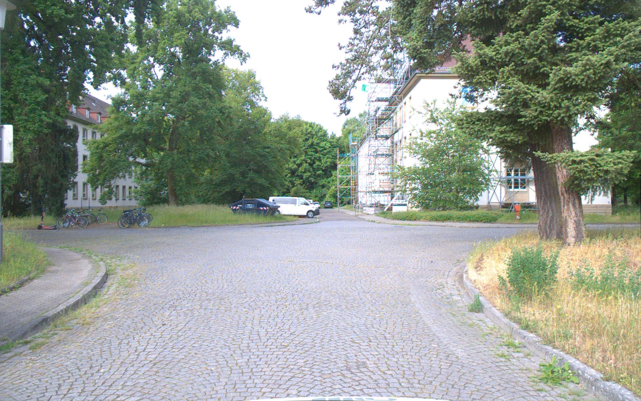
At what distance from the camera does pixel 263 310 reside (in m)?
7.67

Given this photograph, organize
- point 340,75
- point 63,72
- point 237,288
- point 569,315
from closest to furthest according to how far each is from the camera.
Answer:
1. point 569,315
2. point 237,288
3. point 340,75
4. point 63,72

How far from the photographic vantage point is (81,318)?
7679mm

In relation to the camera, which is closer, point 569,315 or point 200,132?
point 569,315

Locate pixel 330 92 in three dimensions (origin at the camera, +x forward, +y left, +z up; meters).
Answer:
(16.61, -0.14, 3.09)

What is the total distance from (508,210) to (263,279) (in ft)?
102

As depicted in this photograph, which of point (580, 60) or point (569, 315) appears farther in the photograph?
point (580, 60)

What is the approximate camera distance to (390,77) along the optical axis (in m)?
14.6

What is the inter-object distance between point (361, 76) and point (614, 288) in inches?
482

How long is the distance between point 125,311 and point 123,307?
376mm

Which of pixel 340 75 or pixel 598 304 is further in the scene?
pixel 340 75

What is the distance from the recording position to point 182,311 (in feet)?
25.2

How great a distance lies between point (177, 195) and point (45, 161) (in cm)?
1875

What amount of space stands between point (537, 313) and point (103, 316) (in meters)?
5.93

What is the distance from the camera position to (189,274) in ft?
38.0

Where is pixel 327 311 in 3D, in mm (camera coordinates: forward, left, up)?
(7642, -25, -1537)

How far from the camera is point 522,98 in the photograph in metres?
11.6

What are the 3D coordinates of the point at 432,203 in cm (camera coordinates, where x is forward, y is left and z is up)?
(4713, -930, -50)

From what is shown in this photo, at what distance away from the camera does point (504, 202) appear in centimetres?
4723

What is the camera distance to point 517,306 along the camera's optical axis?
7150mm

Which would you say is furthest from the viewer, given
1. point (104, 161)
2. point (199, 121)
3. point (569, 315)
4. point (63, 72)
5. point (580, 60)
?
point (104, 161)

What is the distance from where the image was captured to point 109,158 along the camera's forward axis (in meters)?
51.0

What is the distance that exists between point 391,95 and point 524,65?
42726mm
